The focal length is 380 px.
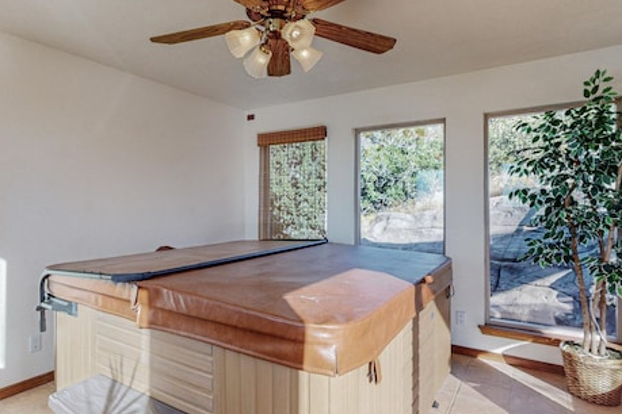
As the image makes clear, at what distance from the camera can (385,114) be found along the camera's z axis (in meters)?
3.62

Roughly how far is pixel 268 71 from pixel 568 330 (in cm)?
291

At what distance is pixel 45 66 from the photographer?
261 cm

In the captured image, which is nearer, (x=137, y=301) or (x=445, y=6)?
(x=137, y=301)

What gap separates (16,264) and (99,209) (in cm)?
69

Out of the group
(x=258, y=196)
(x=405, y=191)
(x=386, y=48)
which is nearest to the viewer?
(x=386, y=48)

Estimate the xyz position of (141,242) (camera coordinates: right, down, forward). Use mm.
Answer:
(-1517, 317, 3293)

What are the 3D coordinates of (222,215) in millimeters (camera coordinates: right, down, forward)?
(-1004, 95, 4213)

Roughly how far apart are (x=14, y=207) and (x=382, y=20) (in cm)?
272

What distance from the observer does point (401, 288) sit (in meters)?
1.60

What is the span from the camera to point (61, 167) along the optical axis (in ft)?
8.94

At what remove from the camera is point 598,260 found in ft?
8.08

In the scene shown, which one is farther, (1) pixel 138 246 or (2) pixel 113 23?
(1) pixel 138 246

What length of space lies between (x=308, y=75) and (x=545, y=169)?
1.98m

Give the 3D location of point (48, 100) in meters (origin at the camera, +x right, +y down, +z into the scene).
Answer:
(-1.92, -0.78, 2.65)

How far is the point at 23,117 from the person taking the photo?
251 cm

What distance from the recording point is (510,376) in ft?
9.28

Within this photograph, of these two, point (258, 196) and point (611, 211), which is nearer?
point (611, 211)

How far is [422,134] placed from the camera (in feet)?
11.5

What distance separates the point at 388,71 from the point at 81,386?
299 centimetres

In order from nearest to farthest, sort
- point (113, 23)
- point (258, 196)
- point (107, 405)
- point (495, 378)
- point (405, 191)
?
point (107, 405), point (113, 23), point (495, 378), point (405, 191), point (258, 196)

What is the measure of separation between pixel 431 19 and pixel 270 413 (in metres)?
2.29

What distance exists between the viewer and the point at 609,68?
2.75 metres
